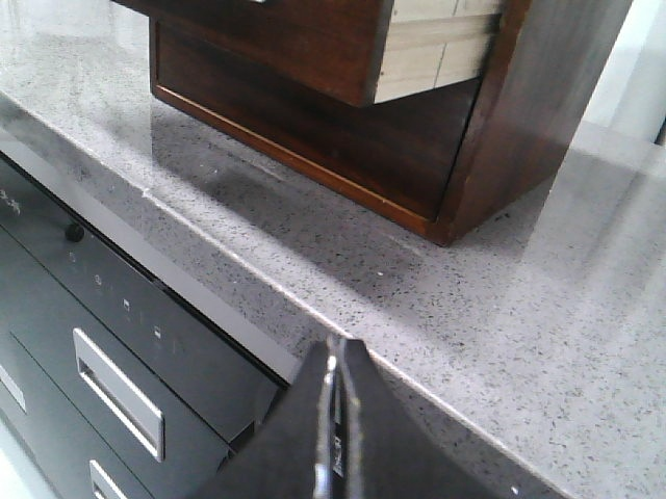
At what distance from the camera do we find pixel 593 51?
16.58 inches

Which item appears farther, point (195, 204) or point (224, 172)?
point (224, 172)

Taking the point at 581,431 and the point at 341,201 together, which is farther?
the point at 341,201

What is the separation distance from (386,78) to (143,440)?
19.26 inches

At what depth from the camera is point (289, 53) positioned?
251 mm

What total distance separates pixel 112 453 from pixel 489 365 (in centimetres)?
55.2

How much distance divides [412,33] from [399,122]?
0.374ft

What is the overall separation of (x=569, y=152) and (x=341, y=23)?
0.449 m

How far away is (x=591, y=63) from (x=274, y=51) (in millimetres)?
306

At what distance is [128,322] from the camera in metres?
0.476

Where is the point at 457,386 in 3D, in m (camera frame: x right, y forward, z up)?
(0.058, 0.246, -0.071)

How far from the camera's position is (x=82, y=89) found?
0.487 meters

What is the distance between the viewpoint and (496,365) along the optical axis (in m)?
0.264

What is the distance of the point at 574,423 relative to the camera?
0.239 meters

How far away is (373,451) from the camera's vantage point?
0.071 meters

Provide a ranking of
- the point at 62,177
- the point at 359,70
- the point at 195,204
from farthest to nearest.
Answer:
the point at 62,177 > the point at 195,204 > the point at 359,70

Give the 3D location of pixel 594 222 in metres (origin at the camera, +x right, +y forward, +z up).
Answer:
(0.219, 0.436, 0.013)

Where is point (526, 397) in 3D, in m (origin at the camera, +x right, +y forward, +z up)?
(0.091, 0.248, -0.077)

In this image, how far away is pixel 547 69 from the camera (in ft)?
1.149

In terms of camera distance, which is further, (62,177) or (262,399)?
(62,177)

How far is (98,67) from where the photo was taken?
549mm

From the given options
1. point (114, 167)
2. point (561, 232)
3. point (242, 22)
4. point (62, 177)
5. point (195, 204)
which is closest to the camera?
point (242, 22)

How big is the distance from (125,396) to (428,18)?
0.489 m
